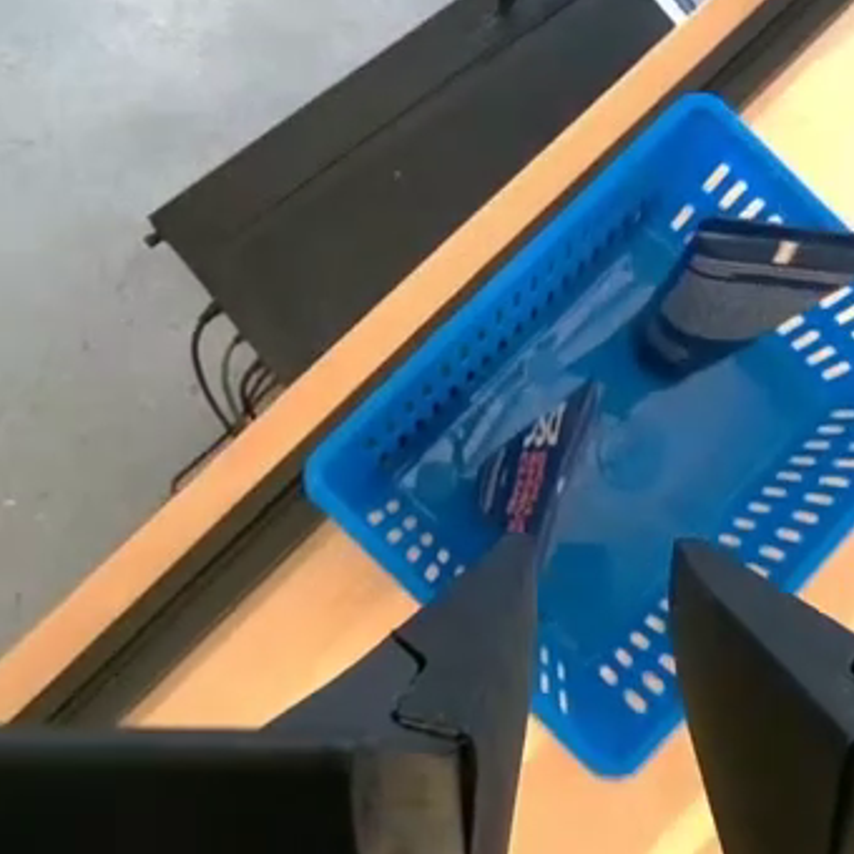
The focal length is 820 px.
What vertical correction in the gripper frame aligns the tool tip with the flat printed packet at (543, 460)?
4 centimetres down
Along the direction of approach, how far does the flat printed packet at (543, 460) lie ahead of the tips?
13 centimetres
